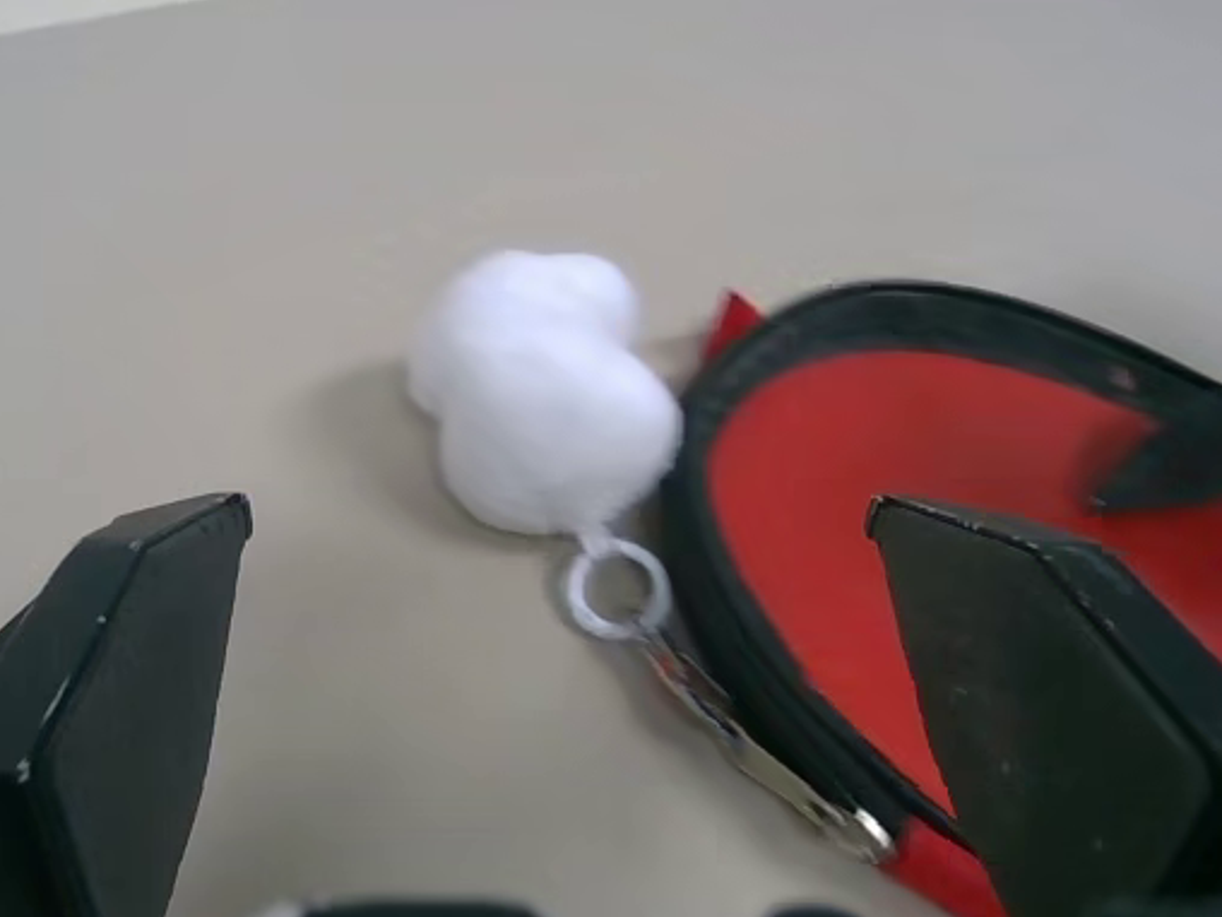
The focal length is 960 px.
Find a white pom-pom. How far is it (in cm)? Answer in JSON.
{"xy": [540, 391], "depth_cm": 19.2}
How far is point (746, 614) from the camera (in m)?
0.178
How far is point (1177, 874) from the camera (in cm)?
6.1
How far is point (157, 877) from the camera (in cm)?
7.3
